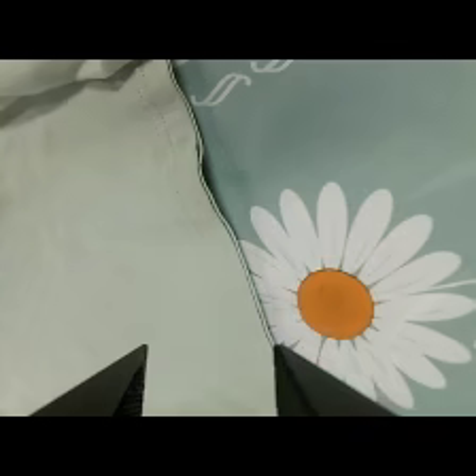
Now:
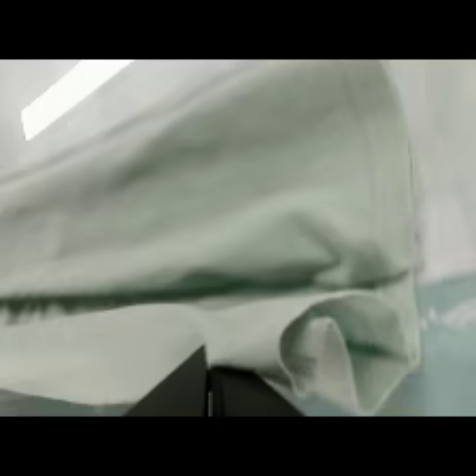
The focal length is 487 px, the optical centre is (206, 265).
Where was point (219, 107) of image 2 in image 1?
out of view
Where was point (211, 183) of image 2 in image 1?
out of view
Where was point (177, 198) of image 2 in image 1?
out of view
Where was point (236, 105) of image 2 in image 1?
out of view
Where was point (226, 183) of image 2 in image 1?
out of view
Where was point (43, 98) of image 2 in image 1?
out of view
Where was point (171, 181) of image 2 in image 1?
out of view
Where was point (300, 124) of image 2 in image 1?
out of view
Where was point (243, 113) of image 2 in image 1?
out of view
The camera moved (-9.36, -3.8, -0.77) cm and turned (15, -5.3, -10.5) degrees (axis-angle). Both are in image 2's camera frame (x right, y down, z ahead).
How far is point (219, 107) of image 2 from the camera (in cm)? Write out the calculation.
Same point in image 1: out of view, so can't triangulate
Estimated depth ≈ 31.7 cm
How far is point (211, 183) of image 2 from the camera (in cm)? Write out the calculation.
Same point in image 1: out of view, so can't triangulate
Estimated depth ≈ 33.0 cm
